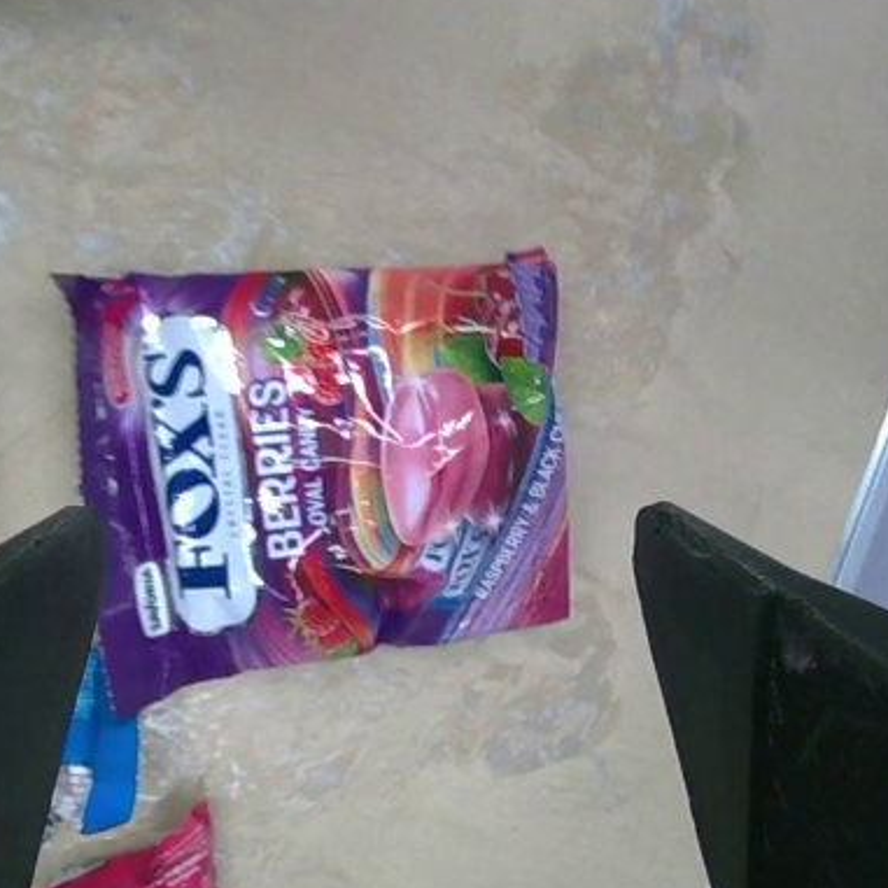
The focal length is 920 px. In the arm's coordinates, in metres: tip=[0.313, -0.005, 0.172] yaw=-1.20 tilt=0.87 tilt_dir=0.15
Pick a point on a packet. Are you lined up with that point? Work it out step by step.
Packet: at (325, 448)
Going straight down, the gripper lands at: (267, 457)
Error right in the image ≈ 0.016 m
Error up in the image ≈ 0.002 m
Image right, in the arm's axes = (cos(yaw), sin(yaw)) = (cos(-1.20), sin(-1.20)) = (0.362, -0.932)
Image up, in the arm's axes = (-sin(yaw), cos(yaw)) = (0.932, 0.362)
Move = error right * image right + error up * image up = 0.016 * (0.362, -0.932) + 0.002 * (0.932, 0.362) = (0.008, -0.014) m
Target = tip + move = (0.313, -0.005) + (0.008, -0.014) = (0.321, -0.019) m
Length of the move = sqrt(0.008^2 + (-0.014)^2) = 0.016 m
Lined up (within 0.02 m)? 0.016 < 0.02, so yes
